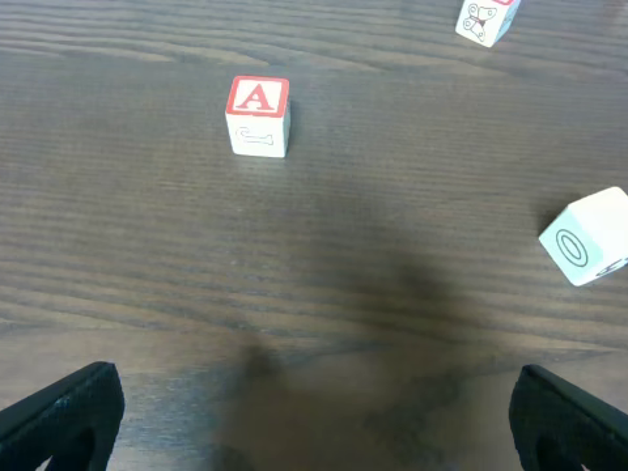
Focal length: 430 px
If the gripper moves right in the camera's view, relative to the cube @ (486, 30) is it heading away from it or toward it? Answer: Toward it
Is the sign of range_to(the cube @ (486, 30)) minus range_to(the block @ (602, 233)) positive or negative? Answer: Positive
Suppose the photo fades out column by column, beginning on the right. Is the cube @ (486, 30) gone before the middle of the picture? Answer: Yes
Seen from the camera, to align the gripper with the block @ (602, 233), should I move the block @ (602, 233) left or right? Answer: Left
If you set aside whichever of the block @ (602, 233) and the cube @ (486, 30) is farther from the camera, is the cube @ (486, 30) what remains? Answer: No
